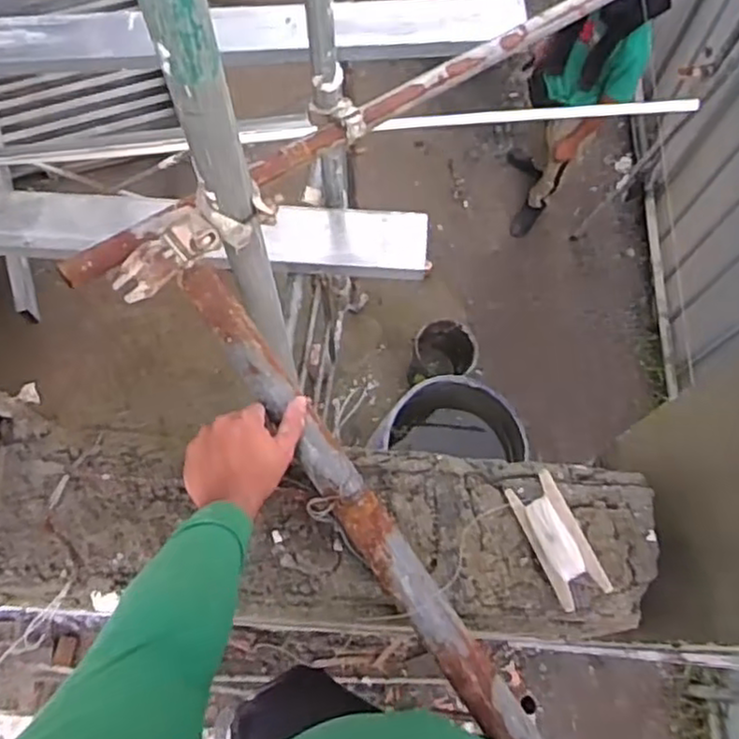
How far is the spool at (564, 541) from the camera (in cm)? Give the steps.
Edge pixels: (543, 469), (607, 593)
True size ≈ 15.8 cm
Size in the image = √((607 − 543)² + (593 − 469)²) = 140 px
Focal length ≈ 700 px
Distance = focal length × true size ÷ size in the image = 700 × 15.8 ÷ 140 = 79.0 cm
